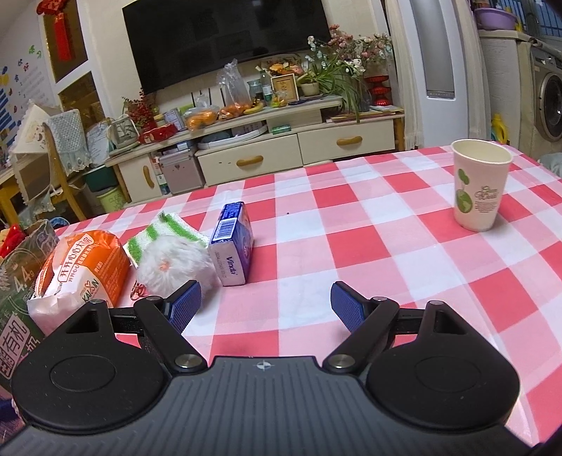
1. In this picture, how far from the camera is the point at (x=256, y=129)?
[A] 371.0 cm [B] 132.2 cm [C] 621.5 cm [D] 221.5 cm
B
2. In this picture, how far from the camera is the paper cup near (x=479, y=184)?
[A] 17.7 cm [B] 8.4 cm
A
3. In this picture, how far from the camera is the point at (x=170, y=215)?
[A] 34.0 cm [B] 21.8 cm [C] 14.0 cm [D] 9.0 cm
A
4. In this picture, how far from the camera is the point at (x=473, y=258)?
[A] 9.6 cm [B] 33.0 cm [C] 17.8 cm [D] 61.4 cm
C
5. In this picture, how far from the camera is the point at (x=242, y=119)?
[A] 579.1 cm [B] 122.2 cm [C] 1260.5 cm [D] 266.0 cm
B
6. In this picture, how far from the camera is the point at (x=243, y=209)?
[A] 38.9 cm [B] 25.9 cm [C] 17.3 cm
B
